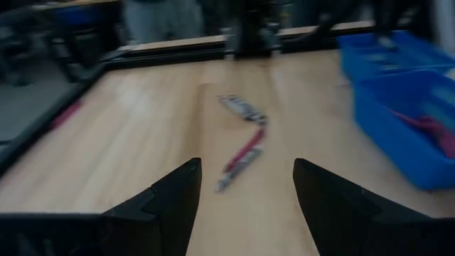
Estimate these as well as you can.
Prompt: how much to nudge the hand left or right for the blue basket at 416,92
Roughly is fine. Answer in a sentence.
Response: The sideways correction needed to align the end effector with the blue basket at 416,92 is 0.25 meters right.

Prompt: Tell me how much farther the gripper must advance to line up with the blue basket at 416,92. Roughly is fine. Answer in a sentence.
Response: The approach-axis offset between the TCP and the blue basket at 416,92 is 0.22 meters.

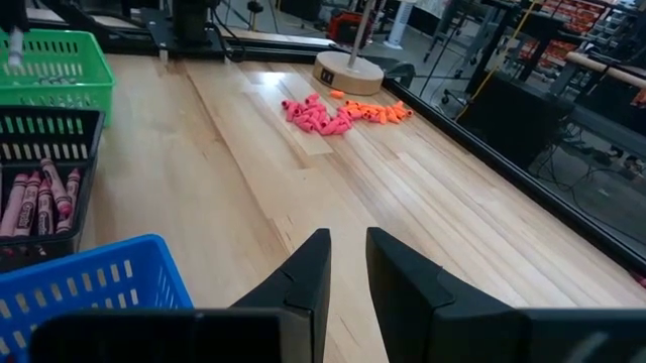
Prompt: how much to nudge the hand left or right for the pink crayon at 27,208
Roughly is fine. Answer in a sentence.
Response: The sideways correction needed to align the end effector with the pink crayon at 27,208 is 0.24 meters left.

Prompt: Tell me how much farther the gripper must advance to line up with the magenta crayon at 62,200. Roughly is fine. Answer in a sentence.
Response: The approach-axis offset between the TCP and the magenta crayon at 62,200 is 0.14 meters.

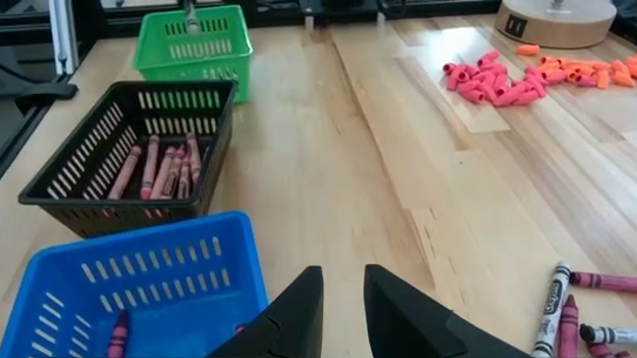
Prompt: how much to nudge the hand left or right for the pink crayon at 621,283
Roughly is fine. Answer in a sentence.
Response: The sideways correction needed to align the end effector with the pink crayon at 621,283 is 0.18 meters right.

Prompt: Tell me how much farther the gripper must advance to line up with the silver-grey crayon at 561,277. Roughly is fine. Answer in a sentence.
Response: The approach-axis offset between the TCP and the silver-grey crayon at 561,277 is 0.11 meters.

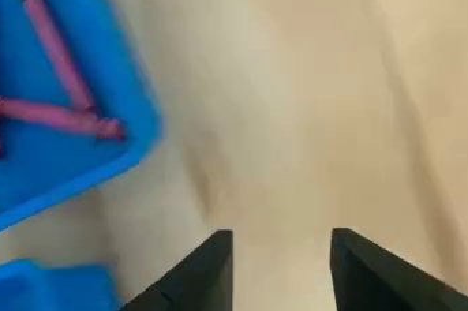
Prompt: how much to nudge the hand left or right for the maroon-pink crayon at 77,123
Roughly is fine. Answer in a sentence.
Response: The sideways correction needed to align the end effector with the maroon-pink crayon at 77,123 is 0.08 meters left.

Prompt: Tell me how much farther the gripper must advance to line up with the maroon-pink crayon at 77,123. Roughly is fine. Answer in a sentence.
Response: The approach-axis offset between the TCP and the maroon-pink crayon at 77,123 is 0.07 meters.

